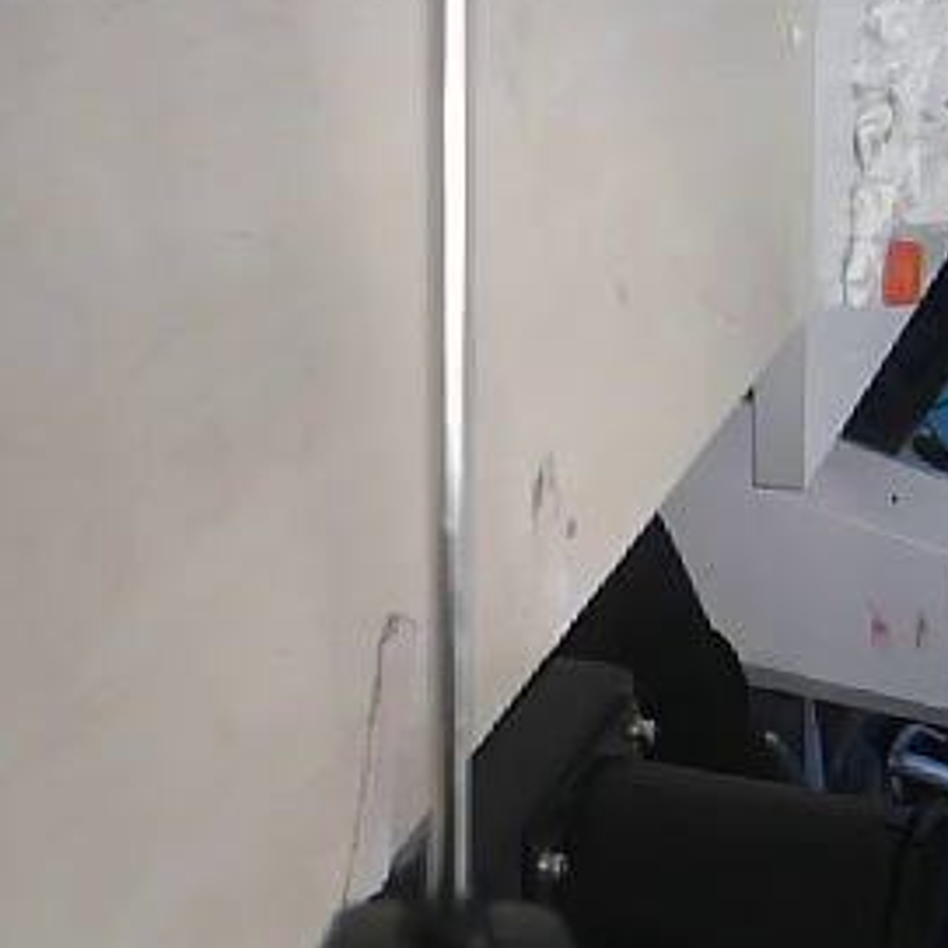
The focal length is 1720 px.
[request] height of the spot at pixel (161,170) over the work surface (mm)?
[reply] approx. 0 millimeters
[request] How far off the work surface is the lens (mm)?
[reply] approx. 167 millimeters
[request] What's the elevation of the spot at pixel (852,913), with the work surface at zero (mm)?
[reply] approx. 100 millimeters
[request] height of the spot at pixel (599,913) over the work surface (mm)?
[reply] approx. 40 millimeters
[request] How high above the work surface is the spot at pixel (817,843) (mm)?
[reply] approx. 89 millimeters
